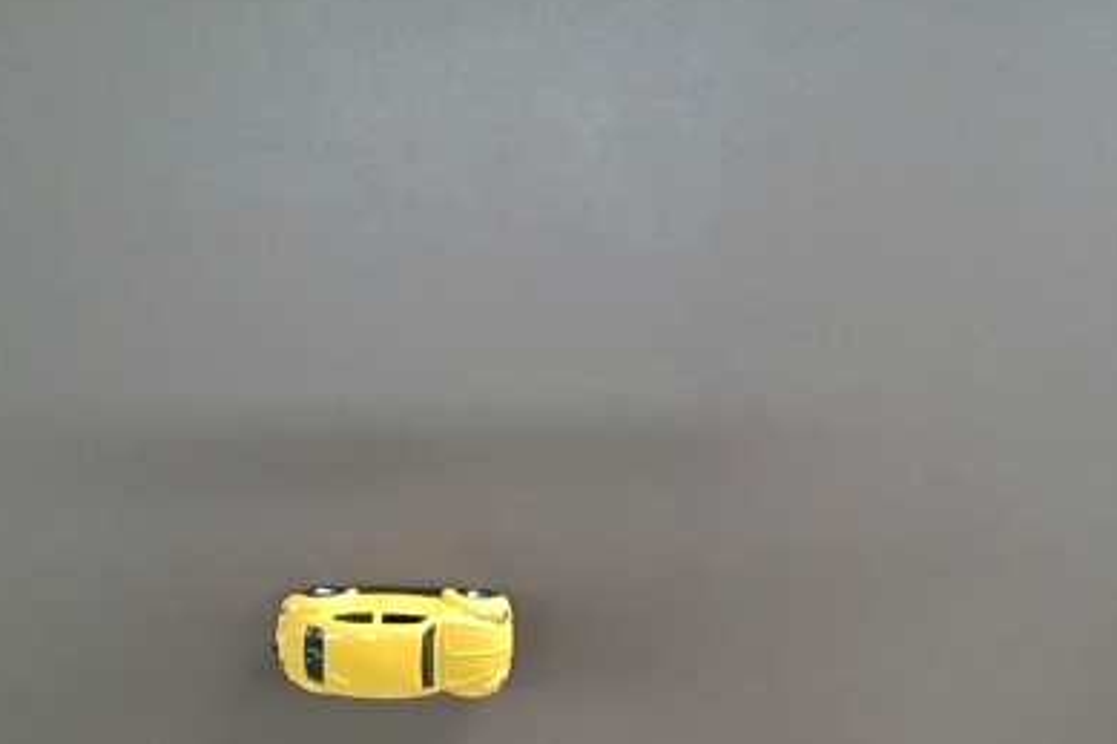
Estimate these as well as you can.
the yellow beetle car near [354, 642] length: 10.4 cm.
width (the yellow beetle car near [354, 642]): 4.7 cm.
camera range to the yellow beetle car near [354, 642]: 47.8 cm.
